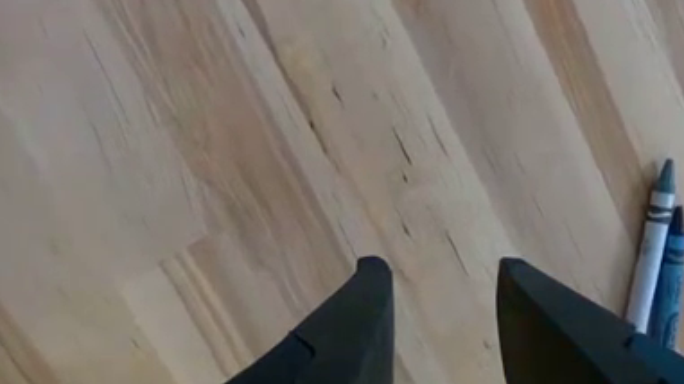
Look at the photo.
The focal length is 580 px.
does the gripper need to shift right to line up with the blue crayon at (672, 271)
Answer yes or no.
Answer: yes
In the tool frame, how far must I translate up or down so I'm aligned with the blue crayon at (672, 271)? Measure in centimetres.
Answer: 5.8 down
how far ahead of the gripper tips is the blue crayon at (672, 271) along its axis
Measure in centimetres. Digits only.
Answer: 10.7
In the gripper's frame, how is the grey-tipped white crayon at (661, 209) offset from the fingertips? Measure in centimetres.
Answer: 9.1 right / 3.2 down / 11.2 forward
